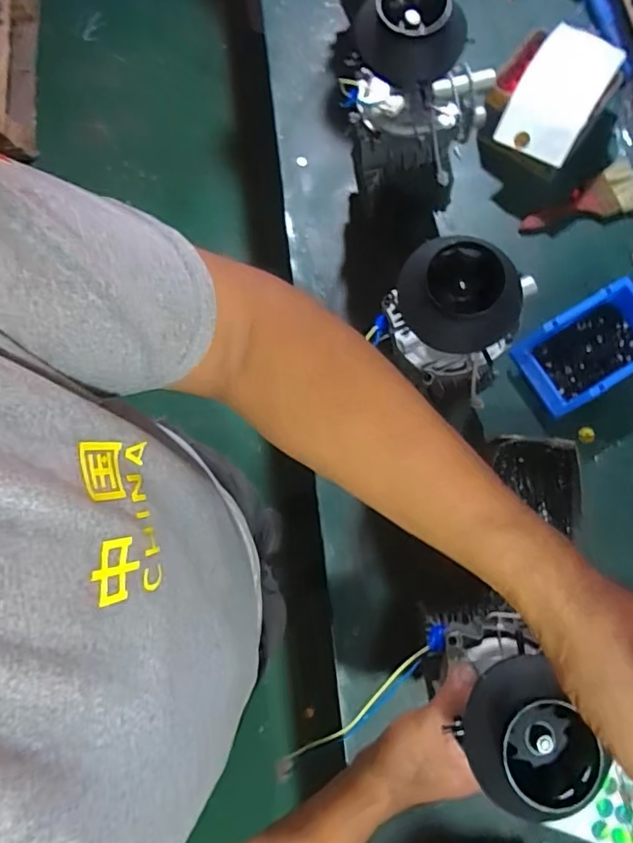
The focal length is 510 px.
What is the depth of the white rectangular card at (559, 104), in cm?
72.7
